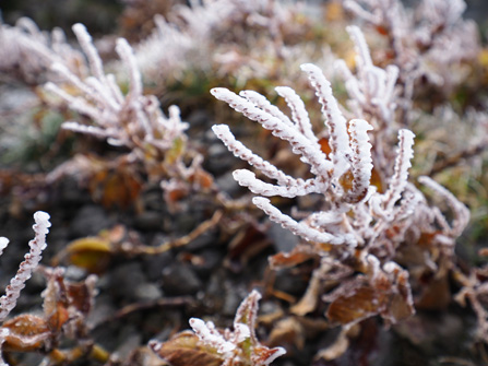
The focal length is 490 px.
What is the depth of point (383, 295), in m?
0.216
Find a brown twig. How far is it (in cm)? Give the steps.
Location: (145, 307)
Edges: (91, 328), (192, 297)
Size in the image = sqrt((192 - 91)**2 + (328 - 297)**2) = 106 px
True size ~ 6.3 cm
Distance = focal length * true size / size in the image = 490 * 6.3 / 106 = 29.1 cm
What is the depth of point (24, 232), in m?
0.371
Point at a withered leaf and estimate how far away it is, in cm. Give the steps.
Location: (355, 306)
Edges: (326, 315), (383, 296)
Size in the image = sqrt((383 - 326)**2 + (315 - 296)**2) = 60 px
True size ~ 2.7 cm
Distance = focal length * true size / size in the image = 490 * 2.7 / 60 = 22.1 cm
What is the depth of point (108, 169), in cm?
36.9
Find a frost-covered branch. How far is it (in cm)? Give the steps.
Location: (127, 114)
Edges: (55, 63), (190, 177)
Size in the image = sqrt((190 - 55)**2 + (177 - 63)**2) = 177 px
True size ~ 9.7 cm
Distance = focal length * true size / size in the image = 490 * 9.7 / 177 = 26.9 cm
